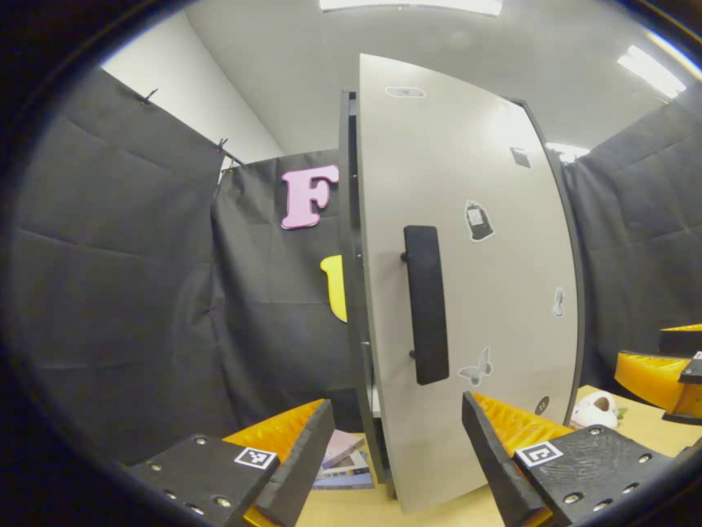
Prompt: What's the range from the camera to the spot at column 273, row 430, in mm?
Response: 99

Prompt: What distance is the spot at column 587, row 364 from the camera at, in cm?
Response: 68.9

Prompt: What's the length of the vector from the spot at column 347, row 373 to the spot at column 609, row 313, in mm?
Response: 1136

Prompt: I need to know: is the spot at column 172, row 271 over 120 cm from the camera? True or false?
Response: false

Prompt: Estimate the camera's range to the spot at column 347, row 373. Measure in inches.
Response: 35.3

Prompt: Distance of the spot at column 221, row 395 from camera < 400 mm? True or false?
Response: false

